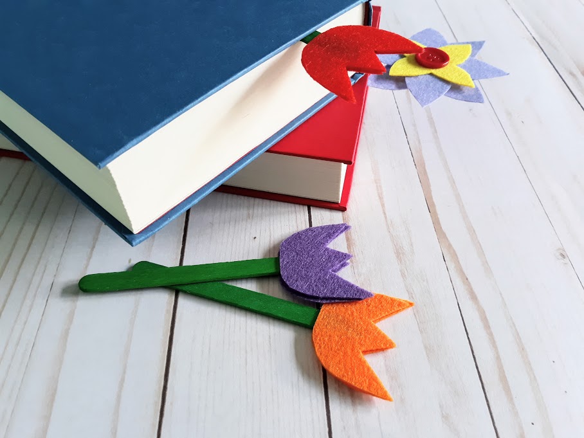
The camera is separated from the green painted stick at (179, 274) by 44.4 cm.
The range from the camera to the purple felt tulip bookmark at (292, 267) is 44.5 cm.
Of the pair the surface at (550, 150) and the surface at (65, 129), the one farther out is the surface at (550, 150).
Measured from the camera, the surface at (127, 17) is 44.7 cm away.
